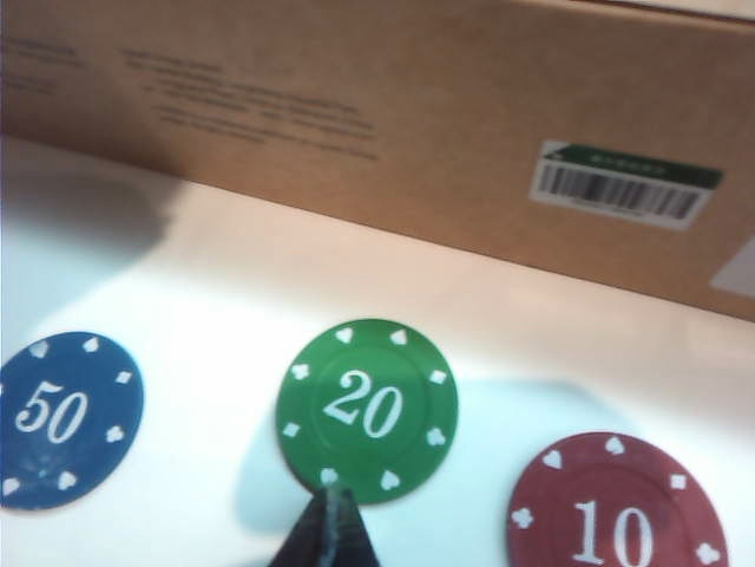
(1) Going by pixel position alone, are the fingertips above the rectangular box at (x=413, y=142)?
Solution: no
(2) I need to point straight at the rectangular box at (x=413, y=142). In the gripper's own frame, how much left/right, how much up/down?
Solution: 1 cm right, 5 cm up
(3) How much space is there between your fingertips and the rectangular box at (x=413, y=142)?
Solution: about 7 cm
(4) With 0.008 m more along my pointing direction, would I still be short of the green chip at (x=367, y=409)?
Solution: yes
